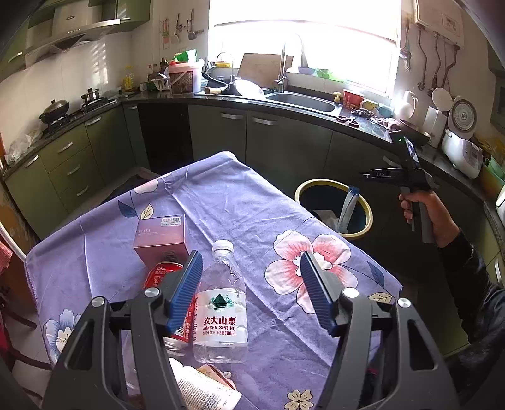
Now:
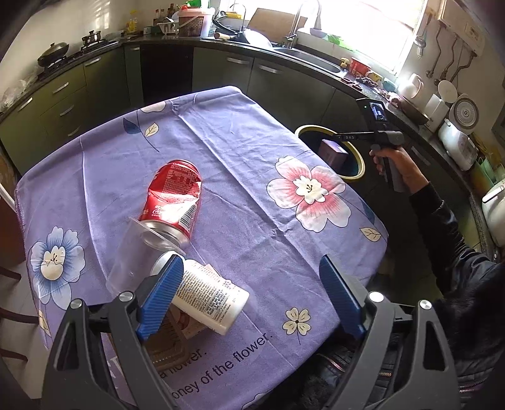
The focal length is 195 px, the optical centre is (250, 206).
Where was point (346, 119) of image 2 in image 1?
[348, 160]
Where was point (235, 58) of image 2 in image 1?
[229, 113]
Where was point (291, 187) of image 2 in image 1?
[291, 269]
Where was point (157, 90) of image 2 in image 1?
[160, 151]
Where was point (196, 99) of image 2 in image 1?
[188, 174]
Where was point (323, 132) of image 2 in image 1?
[326, 185]
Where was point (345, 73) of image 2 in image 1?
[339, 108]
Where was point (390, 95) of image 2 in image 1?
[388, 122]
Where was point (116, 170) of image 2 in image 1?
[116, 259]
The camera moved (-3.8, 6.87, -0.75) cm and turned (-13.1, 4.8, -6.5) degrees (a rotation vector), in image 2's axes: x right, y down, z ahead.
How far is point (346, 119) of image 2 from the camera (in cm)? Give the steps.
In image 1: (348, 160)
Lens distortion: too large to triangulate
Depth by eye ≈ 72.7 cm
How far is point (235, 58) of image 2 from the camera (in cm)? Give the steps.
In image 1: (229, 113)
Lens distortion: too large to triangulate
Depth by eye ≈ 76.4 cm
